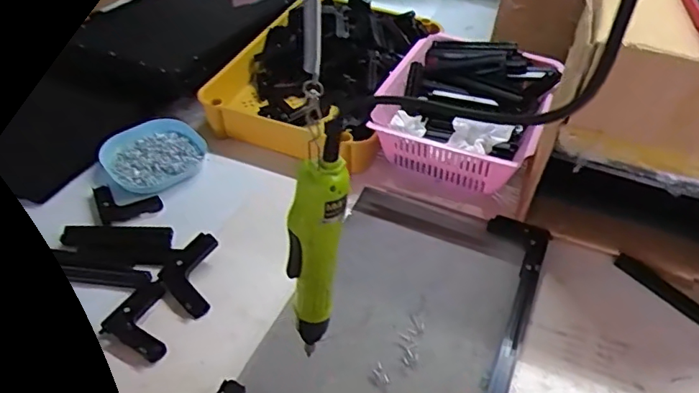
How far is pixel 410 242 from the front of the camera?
66.8 centimetres

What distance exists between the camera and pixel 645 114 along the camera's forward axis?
21.52 inches

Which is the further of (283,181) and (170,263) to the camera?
(283,181)

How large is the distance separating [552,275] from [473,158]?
0.548 ft

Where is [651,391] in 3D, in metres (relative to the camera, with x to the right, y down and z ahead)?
(0.306, 0.197, 0.561)

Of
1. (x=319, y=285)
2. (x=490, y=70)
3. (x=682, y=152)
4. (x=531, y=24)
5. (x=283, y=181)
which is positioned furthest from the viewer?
(x=531, y=24)

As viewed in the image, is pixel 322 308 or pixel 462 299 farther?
pixel 462 299

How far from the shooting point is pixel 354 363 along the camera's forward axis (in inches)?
22.51

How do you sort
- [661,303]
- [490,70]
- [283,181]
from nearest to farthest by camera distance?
[661,303] < [283,181] < [490,70]

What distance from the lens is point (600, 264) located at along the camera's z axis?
670 millimetres

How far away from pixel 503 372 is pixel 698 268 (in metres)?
0.297

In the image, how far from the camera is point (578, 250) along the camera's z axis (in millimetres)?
683

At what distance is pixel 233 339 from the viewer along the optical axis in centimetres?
58.1

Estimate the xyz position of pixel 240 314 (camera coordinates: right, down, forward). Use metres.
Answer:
(-0.118, 0.128, 0.600)

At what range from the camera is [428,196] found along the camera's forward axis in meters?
0.761

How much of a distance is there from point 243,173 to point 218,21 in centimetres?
36.7

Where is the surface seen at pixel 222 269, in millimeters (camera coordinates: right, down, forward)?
(-148, 85, 646)

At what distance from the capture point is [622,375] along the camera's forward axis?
22.50 inches

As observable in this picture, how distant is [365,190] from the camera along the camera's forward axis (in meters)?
0.750

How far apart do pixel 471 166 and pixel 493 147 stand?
66mm

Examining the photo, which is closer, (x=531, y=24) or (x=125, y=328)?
(x=125, y=328)

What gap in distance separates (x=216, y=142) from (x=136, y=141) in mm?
111

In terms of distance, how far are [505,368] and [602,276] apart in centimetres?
18.5
